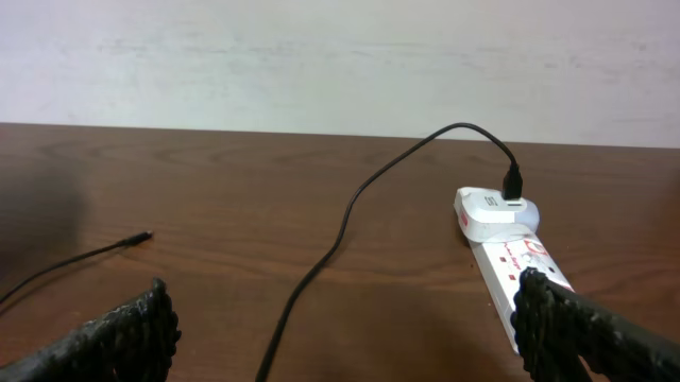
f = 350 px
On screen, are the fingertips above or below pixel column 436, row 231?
below
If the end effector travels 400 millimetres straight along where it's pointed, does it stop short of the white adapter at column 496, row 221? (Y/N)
N
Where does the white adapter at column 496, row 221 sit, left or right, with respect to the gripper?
right
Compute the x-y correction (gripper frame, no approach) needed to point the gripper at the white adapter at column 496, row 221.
right 148 millimetres, then down 90 millimetres
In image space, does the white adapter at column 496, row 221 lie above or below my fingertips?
above
